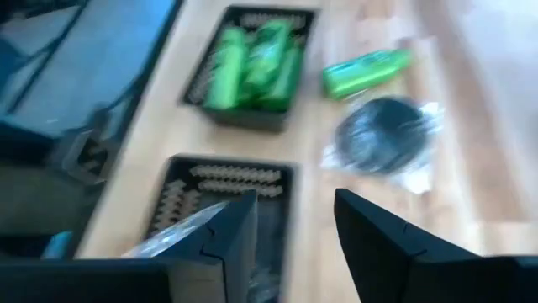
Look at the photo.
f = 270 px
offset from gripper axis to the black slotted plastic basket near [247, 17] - left: 2 inches / up: 4 inches
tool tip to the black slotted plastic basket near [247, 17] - 12 inches
